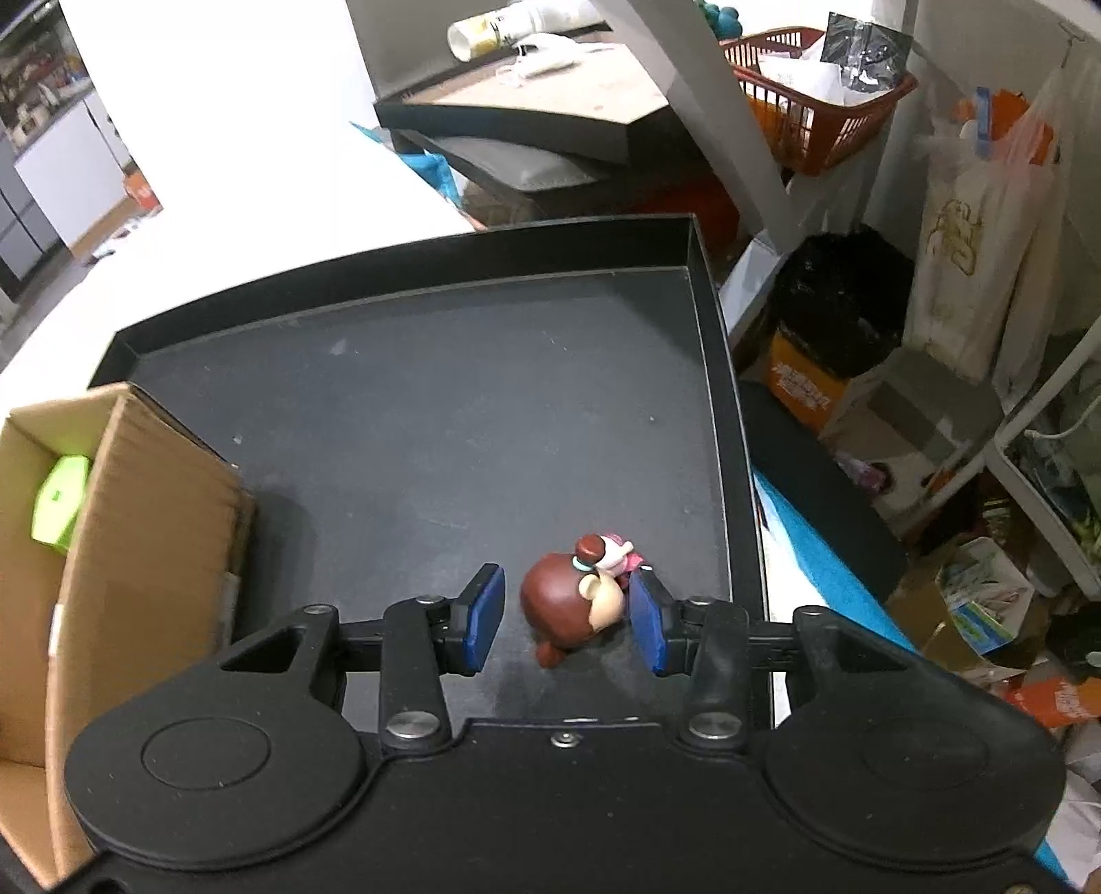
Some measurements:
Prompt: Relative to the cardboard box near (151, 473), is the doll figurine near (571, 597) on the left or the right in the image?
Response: Right.

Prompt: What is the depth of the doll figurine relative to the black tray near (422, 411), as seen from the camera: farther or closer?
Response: Closer.

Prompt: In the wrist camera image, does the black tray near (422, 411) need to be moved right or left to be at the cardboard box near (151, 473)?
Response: Left.

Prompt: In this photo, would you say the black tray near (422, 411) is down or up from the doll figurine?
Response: Up.

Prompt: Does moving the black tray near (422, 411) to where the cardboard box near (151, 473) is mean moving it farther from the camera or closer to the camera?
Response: Closer.

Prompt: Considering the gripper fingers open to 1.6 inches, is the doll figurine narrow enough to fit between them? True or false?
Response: True.

